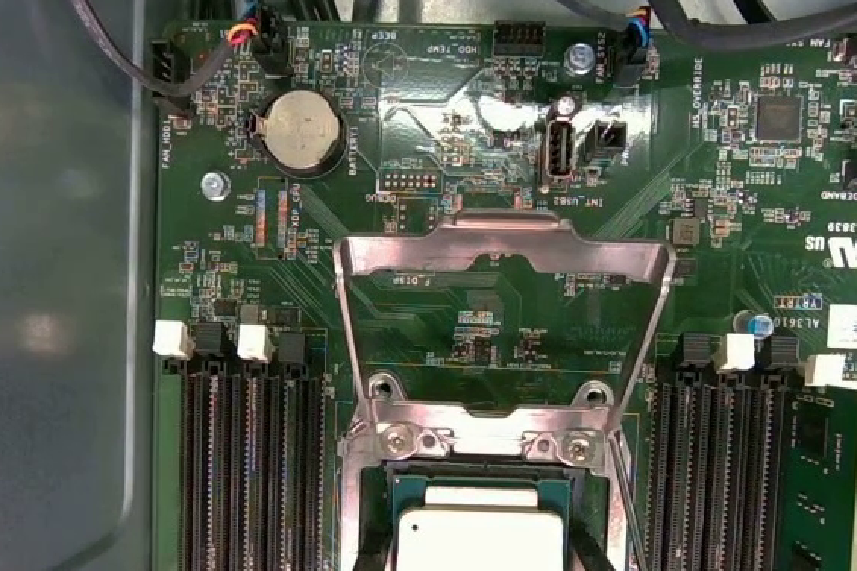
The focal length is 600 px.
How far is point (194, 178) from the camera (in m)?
0.161
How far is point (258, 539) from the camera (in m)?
0.162
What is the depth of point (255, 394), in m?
0.159
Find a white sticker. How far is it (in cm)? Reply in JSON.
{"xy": [853, 322], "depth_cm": 15.6}
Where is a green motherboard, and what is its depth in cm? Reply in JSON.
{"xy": [731, 167], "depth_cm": 15.6}
